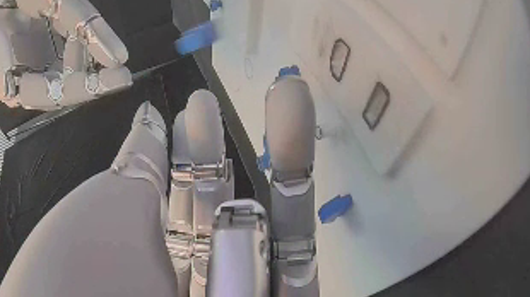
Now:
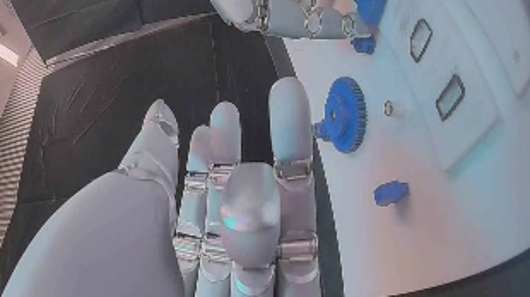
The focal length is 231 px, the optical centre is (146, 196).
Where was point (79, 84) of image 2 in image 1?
[40, 154]
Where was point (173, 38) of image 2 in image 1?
[127, 95]
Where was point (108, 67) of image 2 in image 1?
[67, 133]
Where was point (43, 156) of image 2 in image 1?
[11, 230]
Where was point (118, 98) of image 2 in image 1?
[80, 162]
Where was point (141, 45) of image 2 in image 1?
[96, 107]
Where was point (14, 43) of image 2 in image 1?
out of view
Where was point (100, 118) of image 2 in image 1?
[63, 185]
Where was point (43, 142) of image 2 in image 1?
[10, 217]
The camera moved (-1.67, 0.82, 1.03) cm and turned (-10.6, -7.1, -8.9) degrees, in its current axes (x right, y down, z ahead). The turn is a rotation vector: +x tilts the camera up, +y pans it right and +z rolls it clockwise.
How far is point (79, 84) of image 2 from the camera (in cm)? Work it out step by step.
Match in image 1: (40, 154)
Lens distortion: too large to triangulate
Depth ~ 122.3 cm
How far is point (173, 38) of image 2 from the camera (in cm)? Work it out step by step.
Match in image 1: (127, 95)
Lens distortion: too large to triangulate
Depth ~ 106.2 cm
